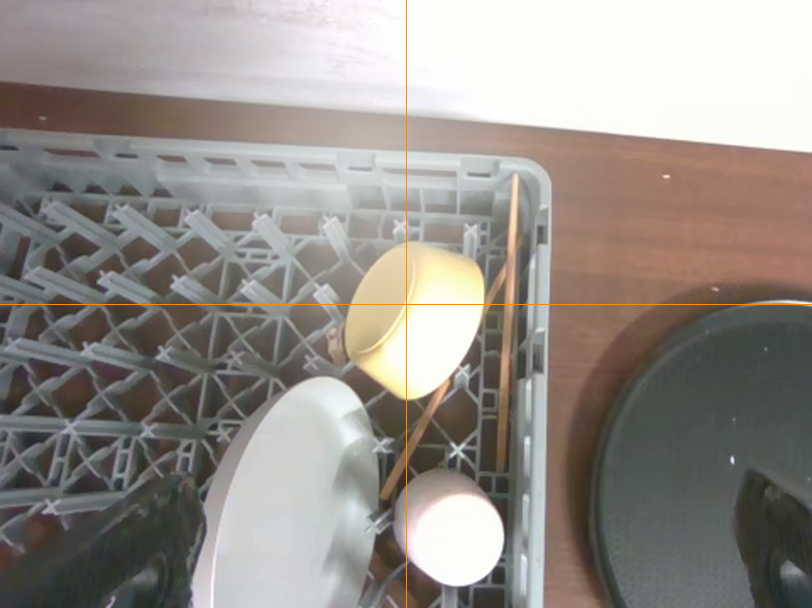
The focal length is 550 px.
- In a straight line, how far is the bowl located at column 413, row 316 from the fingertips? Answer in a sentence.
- The bowl located at column 413, row 316 lies roughly 27.2cm from the fingertips.
